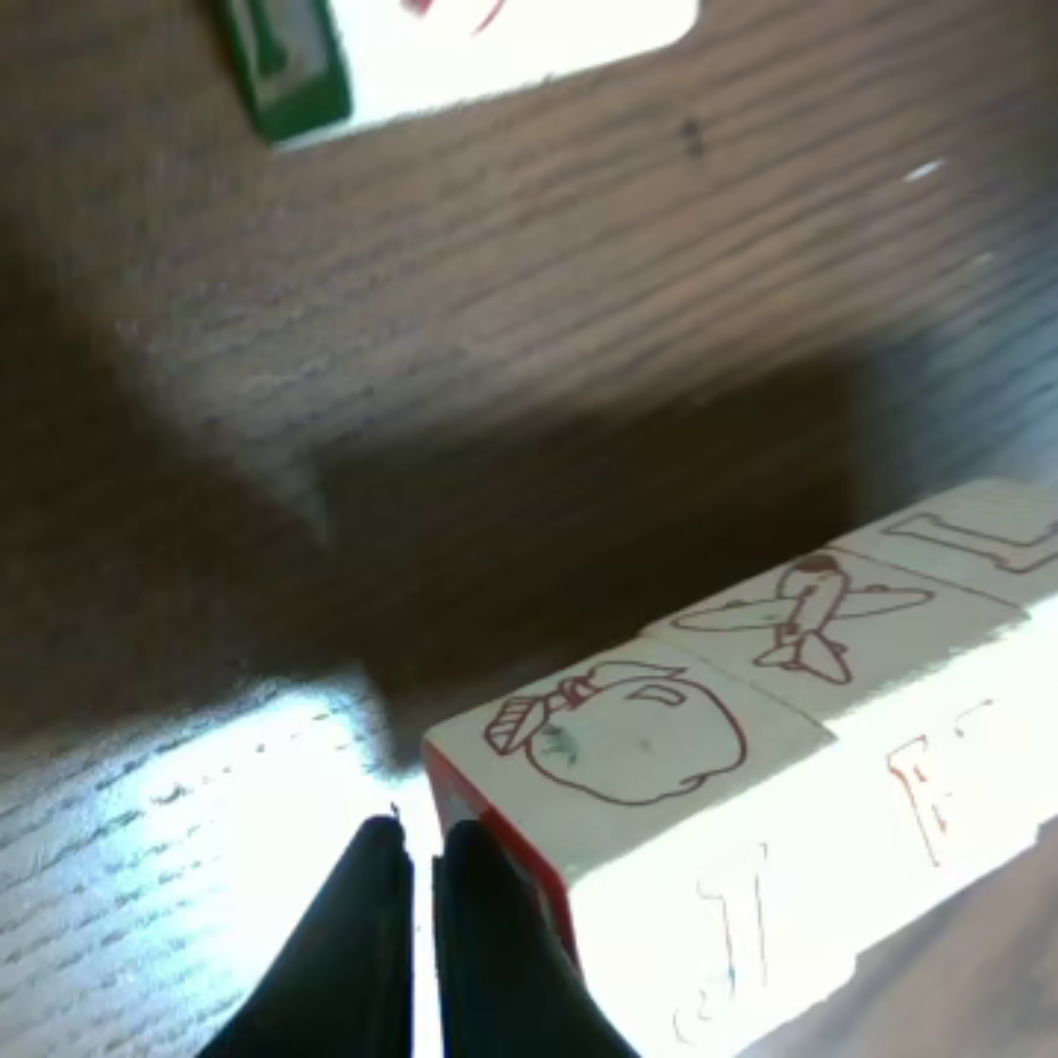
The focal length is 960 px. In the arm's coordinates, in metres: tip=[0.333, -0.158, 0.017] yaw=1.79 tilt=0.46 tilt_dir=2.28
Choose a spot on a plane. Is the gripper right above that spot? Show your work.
Plane: at (815, 601)
Where the gripper would land: (339, 761)
Offset right in the picture ~ 0.049 m
Offset up in the picture ~ 0.022 m
Picture right, in the arm's axes = (cos(yaw), sin(yaw)) = (cos(1.79), sin(1.79)) = (-0.217, 0.976)
Picture up, in the arm's axes = (-sin(yaw), cos(yaw)) = (-0.976, -0.217)
Move = offset right * picture right + offset up * picture up = 0.049 * (-0.217, 0.976) + 0.022 * (-0.976, -0.217) = (-0.032, 0.043) m
New position = tip + move = (0.333, -0.158) + (-0.032, 0.043) = (0.301, -0.115) m
Distance to move = sqrt((-0.032)**2 + 0.043**2) = 0.054 m
Lined up (within 0.02 m)? 0.054 >= 0.02, so no
